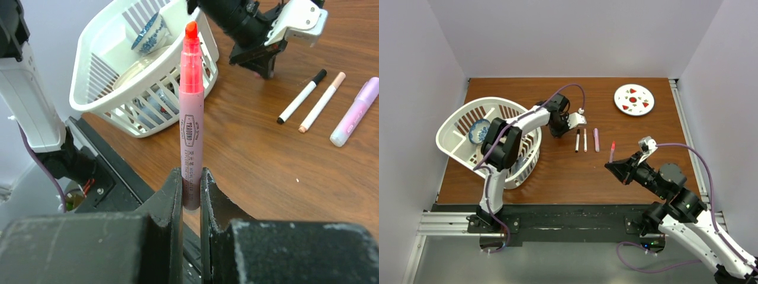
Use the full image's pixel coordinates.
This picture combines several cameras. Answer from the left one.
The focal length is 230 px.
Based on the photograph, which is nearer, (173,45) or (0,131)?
(173,45)

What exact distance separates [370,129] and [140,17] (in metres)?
0.629

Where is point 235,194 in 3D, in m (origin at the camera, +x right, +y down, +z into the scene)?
(0.068, 0.079, 0.380)

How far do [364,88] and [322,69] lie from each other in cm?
9.3

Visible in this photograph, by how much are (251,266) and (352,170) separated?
35.5 centimetres

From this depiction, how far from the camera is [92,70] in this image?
22.75 inches

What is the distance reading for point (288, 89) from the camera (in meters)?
0.426

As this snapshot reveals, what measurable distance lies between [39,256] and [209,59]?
0.496m

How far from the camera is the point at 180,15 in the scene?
60.8 centimetres

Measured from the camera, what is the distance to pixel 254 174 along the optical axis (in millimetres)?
381

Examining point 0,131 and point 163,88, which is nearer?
point 163,88

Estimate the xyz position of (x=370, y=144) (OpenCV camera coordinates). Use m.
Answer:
(0.245, -0.002, 0.321)

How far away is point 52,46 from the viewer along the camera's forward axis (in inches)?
25.54

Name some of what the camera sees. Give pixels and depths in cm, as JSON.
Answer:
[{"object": "pink pen", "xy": [190, 113], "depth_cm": 10.2}]

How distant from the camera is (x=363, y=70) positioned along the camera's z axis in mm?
375

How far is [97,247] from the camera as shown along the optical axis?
32 millimetres

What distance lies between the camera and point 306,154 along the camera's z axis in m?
0.356
